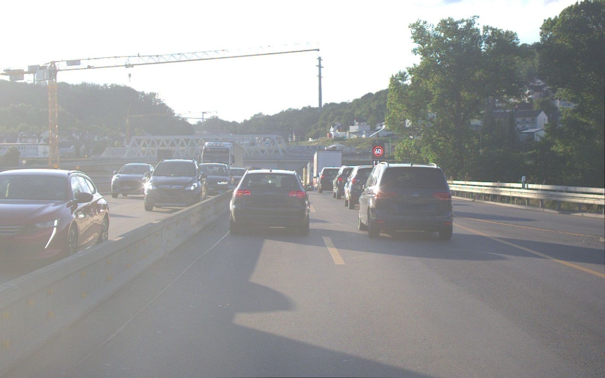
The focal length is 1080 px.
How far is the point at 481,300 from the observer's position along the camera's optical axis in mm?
12277

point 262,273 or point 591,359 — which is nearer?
point 591,359

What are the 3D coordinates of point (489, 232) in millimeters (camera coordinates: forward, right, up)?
(25105, 4402, -1106)

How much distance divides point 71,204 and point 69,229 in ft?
2.66

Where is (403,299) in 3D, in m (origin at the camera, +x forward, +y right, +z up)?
(12.38, 1.18, -1.30)

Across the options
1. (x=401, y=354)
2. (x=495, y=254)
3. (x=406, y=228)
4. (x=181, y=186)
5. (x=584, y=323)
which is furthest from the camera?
(x=181, y=186)

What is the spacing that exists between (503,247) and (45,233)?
921cm

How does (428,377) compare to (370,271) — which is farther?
(370,271)

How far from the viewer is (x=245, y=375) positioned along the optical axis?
309 inches

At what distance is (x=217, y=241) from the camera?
2088 centimetres

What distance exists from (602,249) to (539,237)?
327cm

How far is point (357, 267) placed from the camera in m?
16.0

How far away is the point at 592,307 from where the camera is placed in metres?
11.9

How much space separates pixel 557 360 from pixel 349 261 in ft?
27.8

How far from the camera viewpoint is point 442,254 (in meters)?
18.8

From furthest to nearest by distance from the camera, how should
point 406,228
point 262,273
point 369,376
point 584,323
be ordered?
point 406,228 → point 262,273 → point 584,323 → point 369,376

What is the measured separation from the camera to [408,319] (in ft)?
34.9

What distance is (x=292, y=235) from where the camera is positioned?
22917 mm

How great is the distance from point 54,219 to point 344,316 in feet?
19.4

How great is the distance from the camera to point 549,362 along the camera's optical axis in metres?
8.55

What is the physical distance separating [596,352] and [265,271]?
7.25 metres

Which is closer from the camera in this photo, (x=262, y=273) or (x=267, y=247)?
(x=262, y=273)

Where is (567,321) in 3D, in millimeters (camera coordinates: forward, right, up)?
(10706, 2647, -1342)
